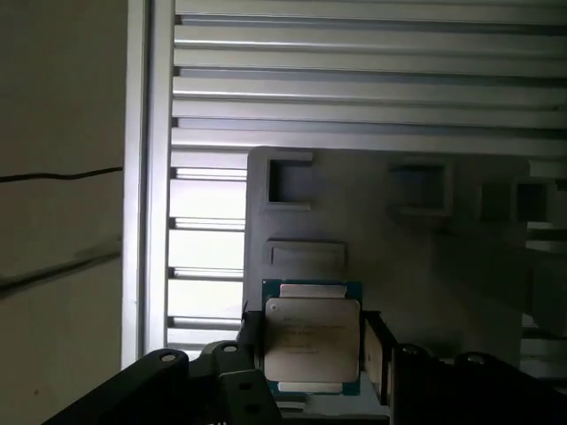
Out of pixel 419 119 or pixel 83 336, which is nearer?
pixel 419 119

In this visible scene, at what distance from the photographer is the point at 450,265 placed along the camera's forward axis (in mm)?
267

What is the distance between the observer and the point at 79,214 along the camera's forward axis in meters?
1.080

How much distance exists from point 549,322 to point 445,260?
133mm

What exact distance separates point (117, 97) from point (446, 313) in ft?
3.645

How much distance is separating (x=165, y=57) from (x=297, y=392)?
0.254 metres

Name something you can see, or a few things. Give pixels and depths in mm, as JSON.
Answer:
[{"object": "cpu", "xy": [312, 340], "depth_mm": 156}]

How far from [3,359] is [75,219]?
1.711 ft

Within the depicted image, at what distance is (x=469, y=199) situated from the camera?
268 mm

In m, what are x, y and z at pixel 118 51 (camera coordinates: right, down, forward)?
(-0.508, -0.505, 1.060)

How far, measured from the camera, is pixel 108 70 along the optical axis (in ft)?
3.487

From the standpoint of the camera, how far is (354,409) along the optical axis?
0.274m

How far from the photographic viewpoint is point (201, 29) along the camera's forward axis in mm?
271

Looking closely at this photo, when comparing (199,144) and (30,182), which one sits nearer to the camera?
(199,144)

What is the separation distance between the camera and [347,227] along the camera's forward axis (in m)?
0.269

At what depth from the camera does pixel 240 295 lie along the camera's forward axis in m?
0.278

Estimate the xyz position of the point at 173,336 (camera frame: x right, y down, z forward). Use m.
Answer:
(-0.089, 0.096, 0.280)

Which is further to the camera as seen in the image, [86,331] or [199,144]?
[86,331]
